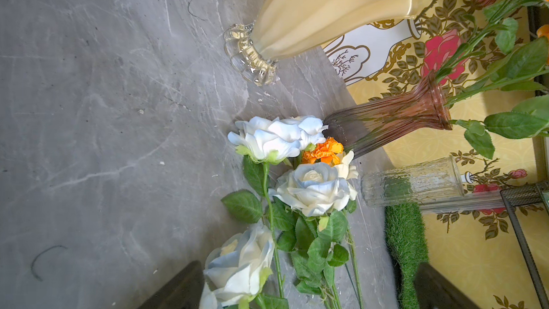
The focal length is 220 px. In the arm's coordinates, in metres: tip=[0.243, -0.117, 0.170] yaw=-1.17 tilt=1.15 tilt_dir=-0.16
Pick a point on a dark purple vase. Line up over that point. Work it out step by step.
Dark purple vase: pixel (386, 122)
Spot straight below the gripper: (166, 263)
Error right in the picture ≈ 0.267 m
Error up in the picture ≈ 0.206 m
Picture right, in the arm's axes = (cos(yaw), sin(yaw)) = (cos(-1.17), sin(-1.17)) = (0.390, -0.921)
Picture up, in the arm's axes = (-sin(yaw), cos(yaw)) = (0.921, 0.390)
Move = error right × picture right + error up × picture up = 0.267 × (0.390, -0.921) + 0.206 × (0.921, 0.390) = (0.294, -0.166) m
New position = tip + move = (0.243, -0.117) + (0.294, -0.166) = (0.537, -0.283) m
Length of the move = √(0.294² + (-0.166)²) = 0.338 m
Lined up already (within 0.02 m)? 0.338 ≥ 0.02, so no
